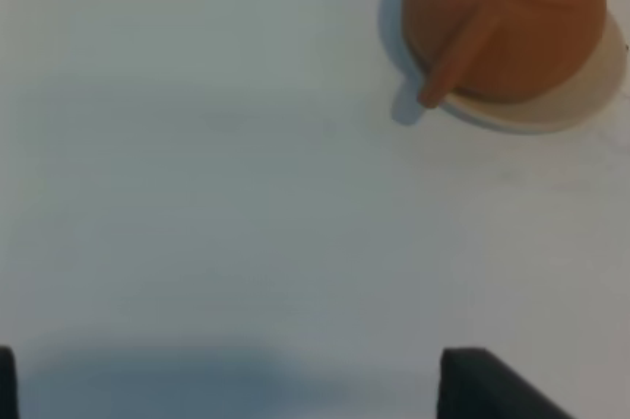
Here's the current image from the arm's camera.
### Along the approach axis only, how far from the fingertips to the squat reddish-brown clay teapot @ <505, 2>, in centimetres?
That'd be 28.3 centimetres.

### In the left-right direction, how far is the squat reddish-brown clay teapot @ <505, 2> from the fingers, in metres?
0.126 metres to the right, more or less.

